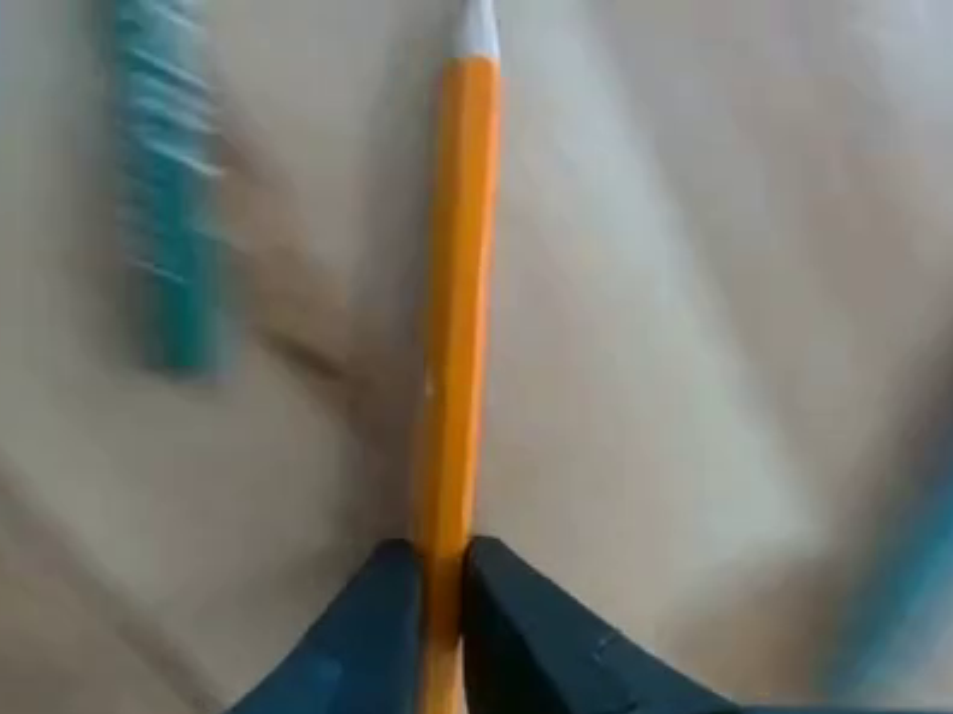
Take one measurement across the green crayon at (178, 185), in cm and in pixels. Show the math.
Actual size ≈ 1.0 cm
Edges: (124, 190), (213, 183)
Size in pixels = √((213 − 124)² + (190 − 183)²) = 89 px
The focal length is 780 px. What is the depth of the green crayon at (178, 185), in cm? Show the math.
Distance = focal length × actual size / size in pixels = 780 × 1.0 / 89 = 8.8 cm
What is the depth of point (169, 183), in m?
0.09
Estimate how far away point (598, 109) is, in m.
0.10
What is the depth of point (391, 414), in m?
0.10
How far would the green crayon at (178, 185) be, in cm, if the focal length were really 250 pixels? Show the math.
Distance = focal length × actual size / size in pixels = 250 × 1.0 / 89 = 2.8 cm
